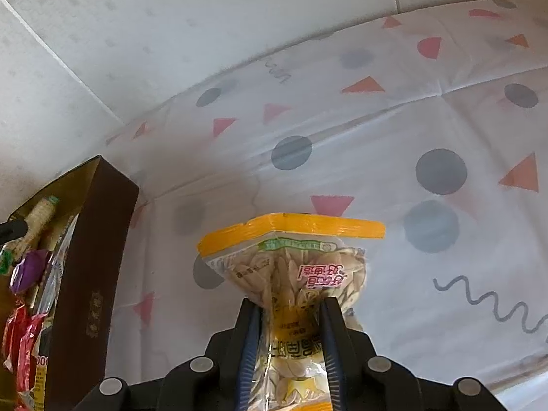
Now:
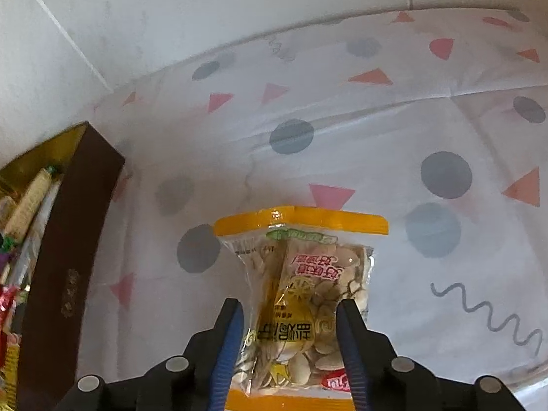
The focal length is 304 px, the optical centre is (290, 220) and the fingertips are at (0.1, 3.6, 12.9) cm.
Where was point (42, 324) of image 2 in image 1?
[67, 342]
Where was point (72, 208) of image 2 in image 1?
[92, 235]
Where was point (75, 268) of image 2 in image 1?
[98, 291]
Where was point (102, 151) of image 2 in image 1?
[117, 181]
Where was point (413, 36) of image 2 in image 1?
[401, 39]
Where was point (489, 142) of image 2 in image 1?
[483, 135]
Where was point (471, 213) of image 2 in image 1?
[469, 207]
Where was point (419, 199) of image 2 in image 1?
[416, 199]
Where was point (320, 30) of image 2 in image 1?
[313, 45]
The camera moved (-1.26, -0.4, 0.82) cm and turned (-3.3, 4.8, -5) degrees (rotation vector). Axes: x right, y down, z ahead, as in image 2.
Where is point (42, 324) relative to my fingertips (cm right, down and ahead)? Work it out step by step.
In image 1: (67, 342)
Lens distortion: too large to triangulate
Estimated depth ~ 14.2 cm
Right of the camera ~ -16.4 cm
Down from the camera ~ 6.9 cm
From the fingertips = (right, down, depth) - fingertips = (-16.4, 6.9, 14.2) - (0.1, 3.6, 12.9) = (-16.5, 3.3, 1.3) cm
Would the fingertips close on that exact spot? no
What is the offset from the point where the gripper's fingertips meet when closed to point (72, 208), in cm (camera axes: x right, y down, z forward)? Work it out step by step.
In image 1: (92, 235)
Lens distortion: too large to triangulate
Estimated depth ~ 18.4 cm
Right of the camera ~ -16.2 cm
Down from the camera ~ -0.9 cm
From the fingertips = (right, down, depth) - fingertips = (-16.2, -0.9, 18.4) - (0.1, 3.6, 12.9) = (-16.3, -4.5, 5.5) cm
Would the fingertips close on that exact spot? no
